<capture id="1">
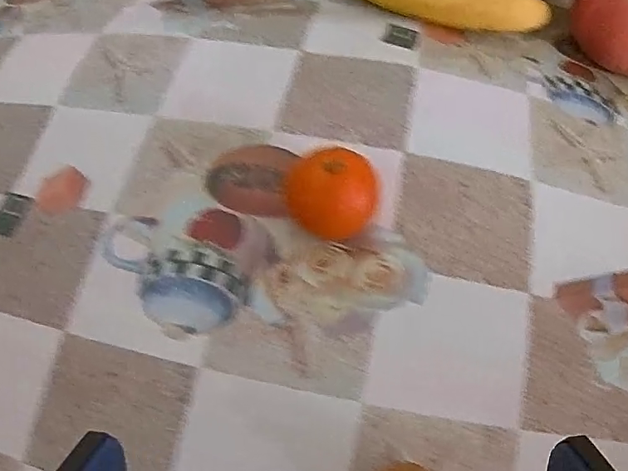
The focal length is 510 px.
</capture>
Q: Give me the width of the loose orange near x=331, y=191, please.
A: 4.1 cm.
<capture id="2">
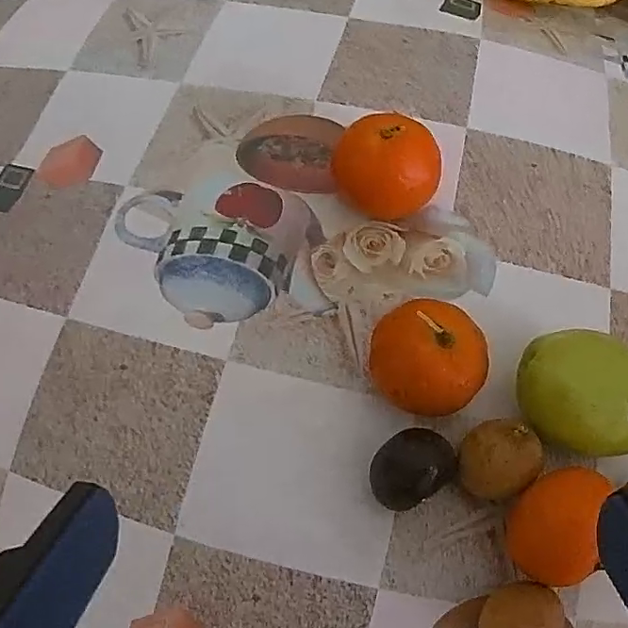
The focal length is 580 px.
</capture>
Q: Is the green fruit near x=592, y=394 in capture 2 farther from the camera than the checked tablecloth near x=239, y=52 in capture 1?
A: No.
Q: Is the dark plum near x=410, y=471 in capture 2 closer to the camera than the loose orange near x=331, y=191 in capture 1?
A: Yes.
